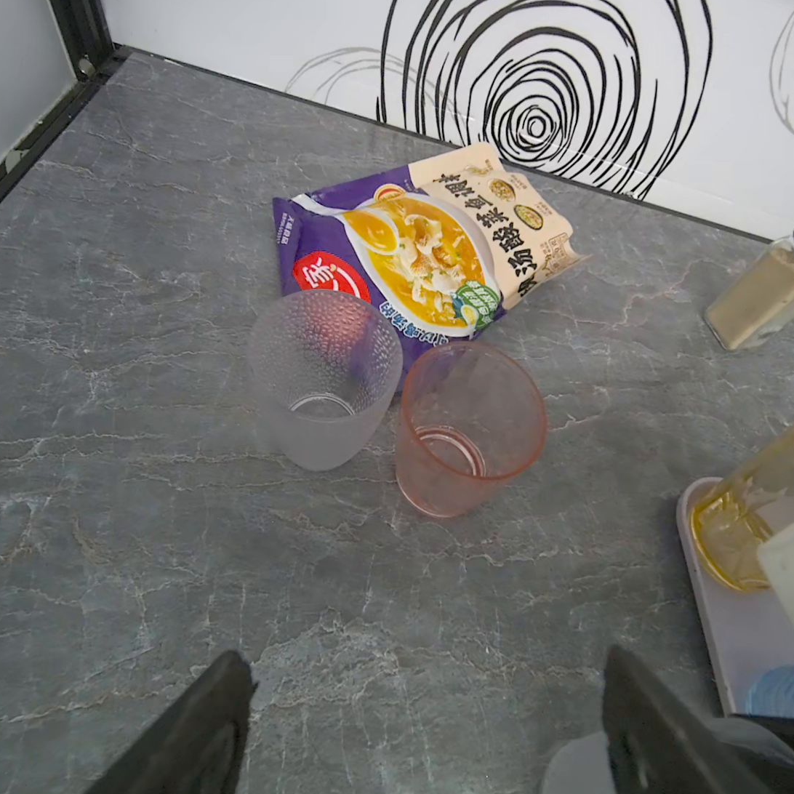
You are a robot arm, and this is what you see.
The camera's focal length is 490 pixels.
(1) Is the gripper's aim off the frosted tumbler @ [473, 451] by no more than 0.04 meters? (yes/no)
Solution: no
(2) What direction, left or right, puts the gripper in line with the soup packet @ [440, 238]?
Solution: Looks like right.
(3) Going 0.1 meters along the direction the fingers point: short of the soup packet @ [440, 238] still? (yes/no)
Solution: yes
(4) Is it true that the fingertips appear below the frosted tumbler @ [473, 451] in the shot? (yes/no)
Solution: Yes.
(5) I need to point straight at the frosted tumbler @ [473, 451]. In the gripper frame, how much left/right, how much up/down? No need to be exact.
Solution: Move 3 centimeters to the right and 8 centimeters down.
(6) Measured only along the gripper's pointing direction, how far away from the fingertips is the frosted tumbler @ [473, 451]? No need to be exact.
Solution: About 20 centimeters along the axis.
